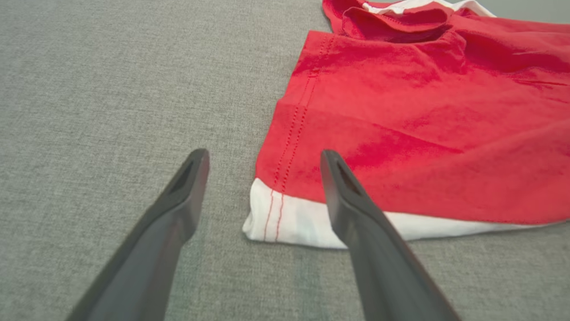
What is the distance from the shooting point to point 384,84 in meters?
0.188

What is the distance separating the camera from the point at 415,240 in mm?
135

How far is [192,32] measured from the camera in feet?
0.654

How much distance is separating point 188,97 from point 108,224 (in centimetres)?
8.1

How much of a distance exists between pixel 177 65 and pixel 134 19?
73 mm

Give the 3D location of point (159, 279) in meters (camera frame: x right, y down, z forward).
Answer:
(-0.031, 0.029, 0.067)

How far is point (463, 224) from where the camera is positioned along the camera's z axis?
141 mm

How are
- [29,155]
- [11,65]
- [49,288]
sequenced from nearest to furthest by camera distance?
[49,288] → [29,155] → [11,65]

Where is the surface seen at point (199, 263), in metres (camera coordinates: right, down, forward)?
(-0.034, 0.041, 0.111)

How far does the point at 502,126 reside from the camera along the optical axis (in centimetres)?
18.0

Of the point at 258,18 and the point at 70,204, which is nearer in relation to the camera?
the point at 70,204

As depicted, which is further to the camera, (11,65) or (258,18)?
(258,18)

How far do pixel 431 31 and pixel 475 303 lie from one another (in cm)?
19.0

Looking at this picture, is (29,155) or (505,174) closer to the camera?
(29,155)

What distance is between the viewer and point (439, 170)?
15.0cm

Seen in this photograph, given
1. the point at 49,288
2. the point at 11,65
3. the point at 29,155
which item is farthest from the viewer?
the point at 11,65

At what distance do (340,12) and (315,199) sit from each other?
0.654 ft

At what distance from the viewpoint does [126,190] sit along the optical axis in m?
0.120

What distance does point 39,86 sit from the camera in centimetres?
14.3

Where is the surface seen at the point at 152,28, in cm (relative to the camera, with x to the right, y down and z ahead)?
(-9.8, -9.9, 19.4)

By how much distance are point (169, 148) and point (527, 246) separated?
18.0cm

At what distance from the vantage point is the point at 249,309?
10.7cm
